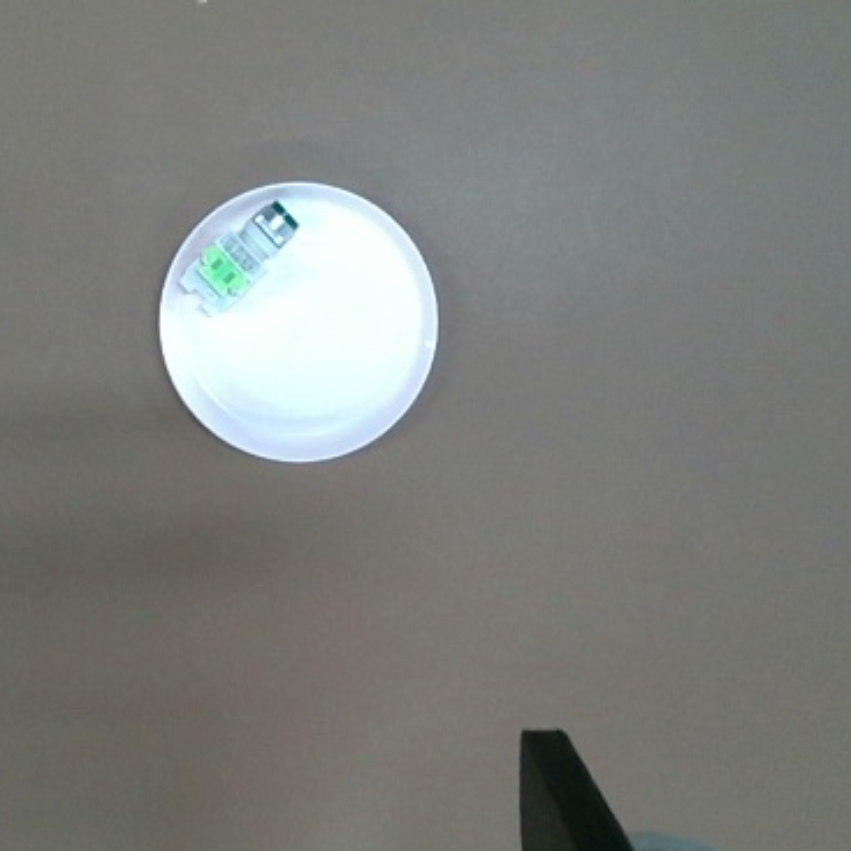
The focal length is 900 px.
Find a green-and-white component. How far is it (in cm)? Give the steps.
Pixel: (230, 267)
Endpoints: (199, 297), (285, 212)
Apparent size = √((285 − 199)² + (297 − 212)²) = 121 px
Actual size ≈ 7.8 cm
Depth = focal length × actual size ÷ apparent size = 900 × 7.8 ÷ 121 = 58.0 cm
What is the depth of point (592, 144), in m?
0.59
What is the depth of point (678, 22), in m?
0.58
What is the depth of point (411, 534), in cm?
63.2
